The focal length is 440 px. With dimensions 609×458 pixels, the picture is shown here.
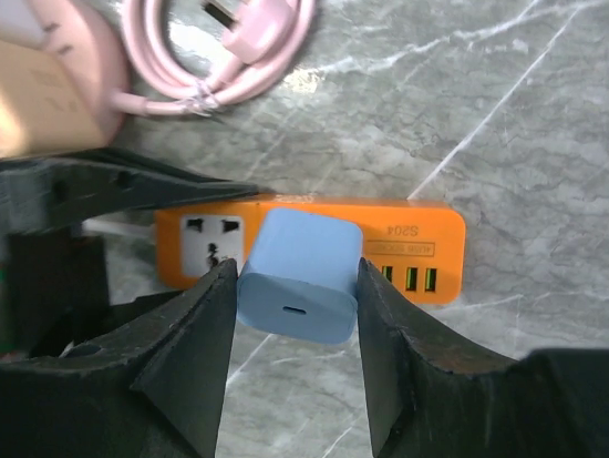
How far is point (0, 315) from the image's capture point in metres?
0.135

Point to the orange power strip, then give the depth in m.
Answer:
(442, 244), 0.213 m

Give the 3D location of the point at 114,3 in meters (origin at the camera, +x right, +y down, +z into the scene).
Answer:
(-0.107, -0.127, 0.242)

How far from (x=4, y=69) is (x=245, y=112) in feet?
0.367

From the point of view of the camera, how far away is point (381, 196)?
9.56 inches

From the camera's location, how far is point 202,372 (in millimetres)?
105

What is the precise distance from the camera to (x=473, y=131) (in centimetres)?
23.0

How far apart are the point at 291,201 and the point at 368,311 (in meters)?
0.120

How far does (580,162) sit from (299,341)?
18.6 cm

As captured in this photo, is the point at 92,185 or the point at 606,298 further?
the point at 606,298

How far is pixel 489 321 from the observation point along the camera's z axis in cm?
24.8

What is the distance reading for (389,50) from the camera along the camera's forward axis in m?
0.227

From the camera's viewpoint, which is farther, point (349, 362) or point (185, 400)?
point (349, 362)

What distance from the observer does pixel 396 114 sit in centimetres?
23.3

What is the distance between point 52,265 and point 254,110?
0.428 feet

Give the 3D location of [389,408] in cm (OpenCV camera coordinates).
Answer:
(1.6, 3.4, 8.2)

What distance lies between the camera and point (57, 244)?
16.9 centimetres

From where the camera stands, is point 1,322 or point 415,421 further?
point 1,322
